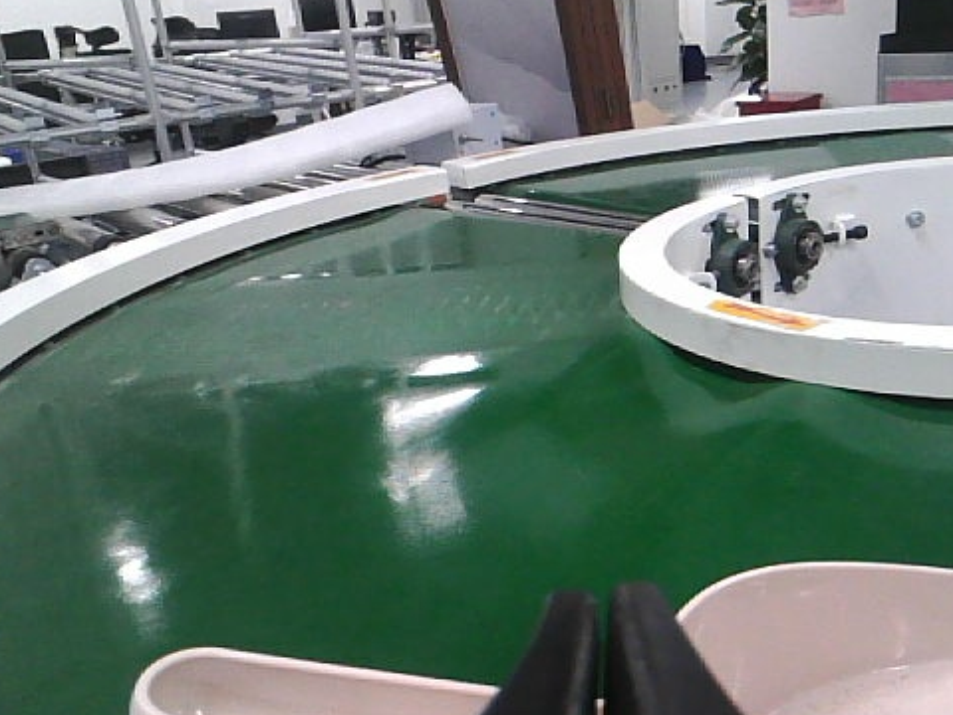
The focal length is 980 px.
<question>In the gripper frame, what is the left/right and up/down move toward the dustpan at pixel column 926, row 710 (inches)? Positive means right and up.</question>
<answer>4.5, -5.7</answer>
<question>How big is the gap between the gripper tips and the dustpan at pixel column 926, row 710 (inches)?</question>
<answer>9.9</answer>
